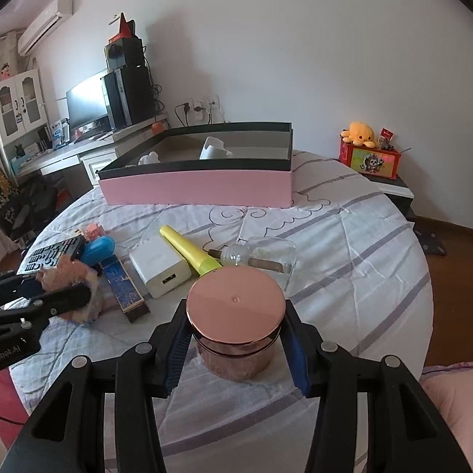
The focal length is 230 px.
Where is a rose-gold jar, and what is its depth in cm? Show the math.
Position in the image: (235, 306)
Edge pixels: (186, 310), (278, 332)
Size in pixels = sqrt((278 - 186)**2 + (332 - 310)**2) = 95 px
Physical size ~ 4.1 cm
Distance = focal length * physical size / size in pixels = 230 * 4.1 / 95 = 9.9 cm
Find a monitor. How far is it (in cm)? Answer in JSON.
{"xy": [86, 100], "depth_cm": 107.9}
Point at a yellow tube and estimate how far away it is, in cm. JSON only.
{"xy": [199, 258], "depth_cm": 17.2}
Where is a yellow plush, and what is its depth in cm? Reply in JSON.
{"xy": [361, 133], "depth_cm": 88.8}
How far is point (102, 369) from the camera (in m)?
0.065
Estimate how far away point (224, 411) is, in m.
0.101
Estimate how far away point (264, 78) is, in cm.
97.9
